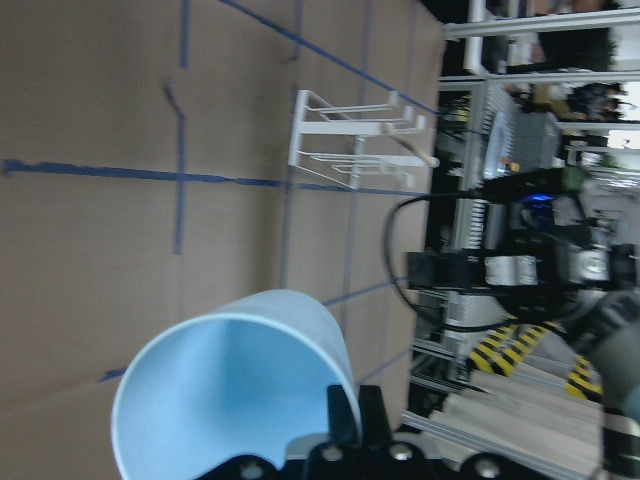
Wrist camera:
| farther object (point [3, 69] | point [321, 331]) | point [3, 69] |
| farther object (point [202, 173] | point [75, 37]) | point [202, 173] |
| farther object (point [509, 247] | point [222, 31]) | point [222, 31] |
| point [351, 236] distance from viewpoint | 102.1 cm |
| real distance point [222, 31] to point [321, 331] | 57.0 cm |
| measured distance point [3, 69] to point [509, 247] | 45.8 cm |
